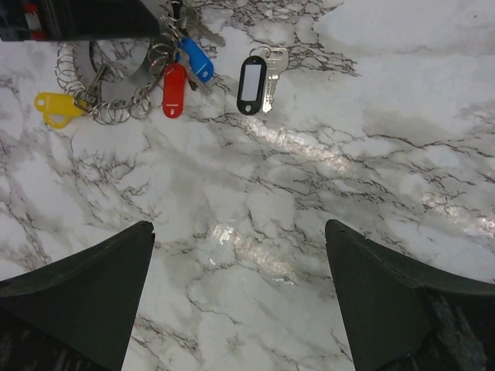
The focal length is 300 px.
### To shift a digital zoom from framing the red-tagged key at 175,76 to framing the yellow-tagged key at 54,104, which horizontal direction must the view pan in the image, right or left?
left

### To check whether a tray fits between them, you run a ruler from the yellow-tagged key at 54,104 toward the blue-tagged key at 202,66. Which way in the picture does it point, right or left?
right

